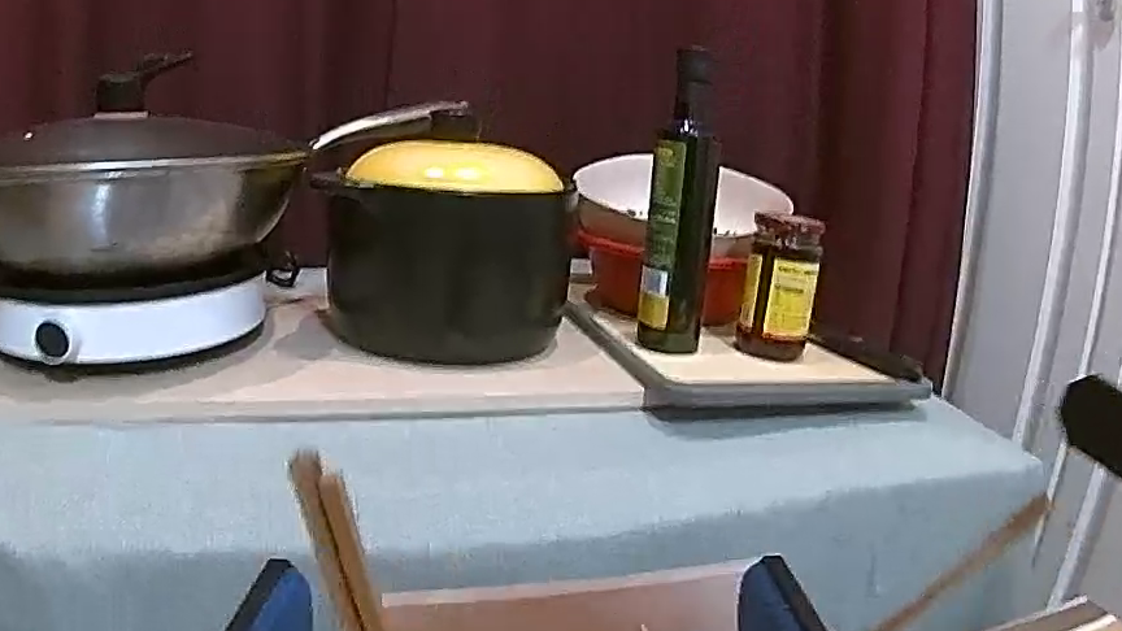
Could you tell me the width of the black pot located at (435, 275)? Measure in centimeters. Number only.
14.1
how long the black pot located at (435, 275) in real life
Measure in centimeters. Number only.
20.8
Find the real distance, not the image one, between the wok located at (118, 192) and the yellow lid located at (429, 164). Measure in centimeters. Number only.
24.3
